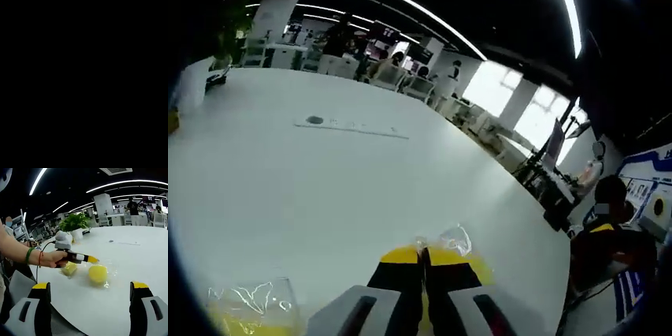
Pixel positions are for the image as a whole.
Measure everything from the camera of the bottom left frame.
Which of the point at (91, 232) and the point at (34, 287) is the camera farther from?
It would be the point at (91, 232).
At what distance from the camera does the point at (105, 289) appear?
Somewhere near 24.7 centimetres.
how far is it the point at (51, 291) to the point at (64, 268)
About 14.7 centimetres.
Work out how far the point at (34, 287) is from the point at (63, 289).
That's roughly 25.7 centimetres.
